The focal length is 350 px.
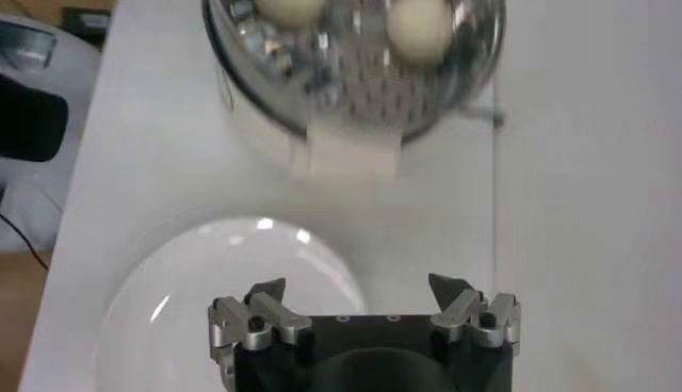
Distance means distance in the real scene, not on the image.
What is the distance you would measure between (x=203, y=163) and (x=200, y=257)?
0.12 meters

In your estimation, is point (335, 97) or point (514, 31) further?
point (514, 31)

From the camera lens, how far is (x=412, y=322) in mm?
161

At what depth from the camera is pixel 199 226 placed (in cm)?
41.9

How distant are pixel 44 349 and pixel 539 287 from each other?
0.61m

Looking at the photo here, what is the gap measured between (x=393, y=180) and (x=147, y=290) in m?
0.35

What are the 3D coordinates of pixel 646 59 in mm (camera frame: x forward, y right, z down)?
(404, 352, -167)

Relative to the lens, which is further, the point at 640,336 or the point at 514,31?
the point at 514,31

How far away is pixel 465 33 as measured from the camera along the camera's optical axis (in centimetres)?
37.8

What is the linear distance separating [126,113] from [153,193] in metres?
0.11

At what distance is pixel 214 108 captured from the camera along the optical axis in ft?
1.55

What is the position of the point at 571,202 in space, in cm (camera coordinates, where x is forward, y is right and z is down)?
(45.9, 30.0, 0.0)

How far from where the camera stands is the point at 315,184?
1.631 feet

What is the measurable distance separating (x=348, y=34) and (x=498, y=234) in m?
0.39

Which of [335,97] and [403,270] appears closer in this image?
[335,97]

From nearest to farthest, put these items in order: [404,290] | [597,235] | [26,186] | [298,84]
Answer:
[298,84] < [597,235] < [404,290] < [26,186]

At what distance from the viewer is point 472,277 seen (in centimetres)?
54.5

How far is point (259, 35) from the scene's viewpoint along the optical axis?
35.0cm

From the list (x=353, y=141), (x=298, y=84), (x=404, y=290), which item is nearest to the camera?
(x=353, y=141)

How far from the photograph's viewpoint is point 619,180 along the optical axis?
406mm

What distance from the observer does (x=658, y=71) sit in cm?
39.1

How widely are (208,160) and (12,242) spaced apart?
0.71 m

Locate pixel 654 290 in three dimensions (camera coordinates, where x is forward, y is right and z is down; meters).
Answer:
(0.355, 0.318, 0.090)
